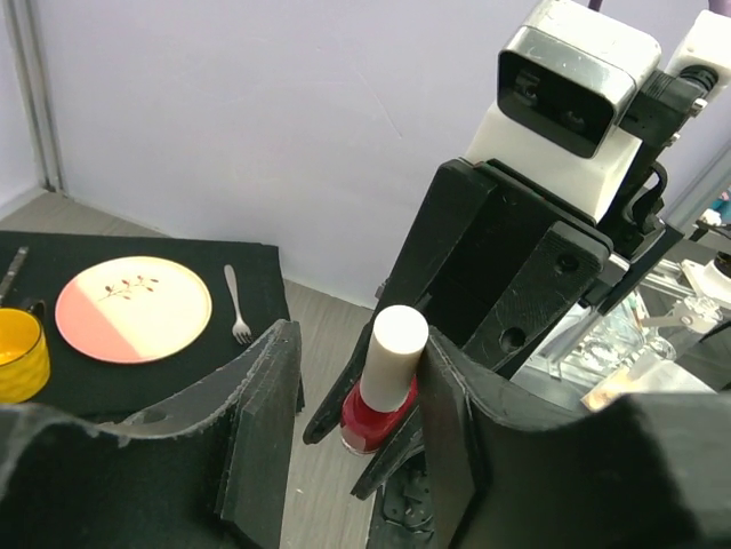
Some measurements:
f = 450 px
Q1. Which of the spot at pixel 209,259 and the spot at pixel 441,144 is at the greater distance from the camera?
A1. The spot at pixel 209,259.

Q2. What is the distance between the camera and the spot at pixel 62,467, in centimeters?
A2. 3.5 centimetres.

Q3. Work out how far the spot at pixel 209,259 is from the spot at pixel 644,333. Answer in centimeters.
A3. 84.3 centimetres.

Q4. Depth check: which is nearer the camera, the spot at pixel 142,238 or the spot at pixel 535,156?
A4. The spot at pixel 535,156.

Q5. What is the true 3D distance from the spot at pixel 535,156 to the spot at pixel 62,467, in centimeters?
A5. 17.7 centimetres.

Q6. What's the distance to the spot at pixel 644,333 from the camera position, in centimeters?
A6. 87.8 centimetres.

